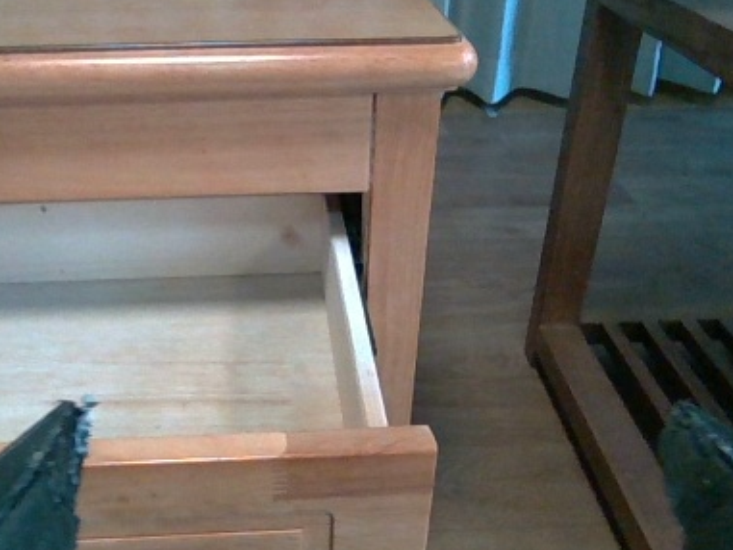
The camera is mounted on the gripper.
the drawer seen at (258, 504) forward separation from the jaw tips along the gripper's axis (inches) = 5
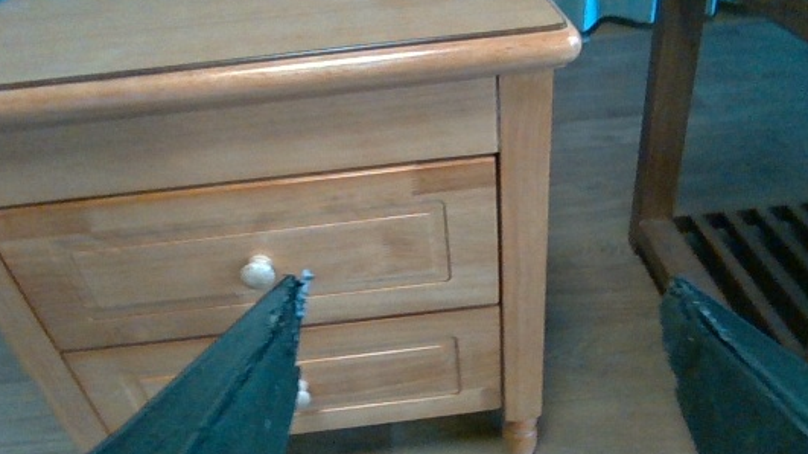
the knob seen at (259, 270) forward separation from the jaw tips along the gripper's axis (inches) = 11
